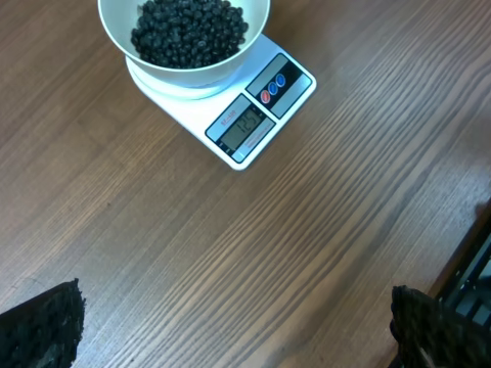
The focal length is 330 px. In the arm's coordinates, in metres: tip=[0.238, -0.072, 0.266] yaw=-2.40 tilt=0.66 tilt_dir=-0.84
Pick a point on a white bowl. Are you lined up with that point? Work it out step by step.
White bowl: at (113, 19)
Where the gripper would land if lowered straight down: (239, 265)
Offset right in the image ≈ -0.130 m
Offset up in the image ≈ 0.238 m
Image right, in the arm's axes = (cos(yaw), sin(yaw)) = (cos(-2.40), sin(-2.40)) = (-0.737, -0.675)
Image up, in the arm's axes = (-sin(yaw), cos(yaw)) = (0.675, -0.737)
Move = offset right · image right + offset up · image up = -0.130 · (-0.737, -0.675) + 0.238 · (0.675, -0.737) = (0.256, -0.088) m
Target = tip + move = (0.238, -0.072) + (0.256, -0.088) = (0.494, -0.160) m
Length of the move = √(0.256² + (-0.088)²) = 0.271 m
Lined up (within 0.02 m)? 0.271 ≥ 0.02, so no
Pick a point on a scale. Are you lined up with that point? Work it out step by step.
Scale: at (235, 111)
Where the gripper would land if lowered straight down: (239, 265)
Offset right in the image ≈ -0.008 m
Offset up in the image ≈ 0.174 m
Image right, in the arm's axes = (cos(yaw), sin(yaw)) = (cos(-2.40), sin(-2.40)) = (-0.737, -0.675)
Image up, in the arm's axes = (-sin(yaw), cos(yaw)) = (0.675, -0.737)
Move = offset right · image right + offset up · image up = -0.008 · (-0.737, -0.675) + 0.174 · (0.675, -0.737) = (0.123, -0.123) m
Target = tip + move = (0.238, -0.072) + (0.123, -0.123) = (0.361, -0.195) m
Length of the move = √(0.123² + (-0.123)²) = 0.174 m
Lined up (within 0.02 m)? 0.174 ≥ 0.02, so no
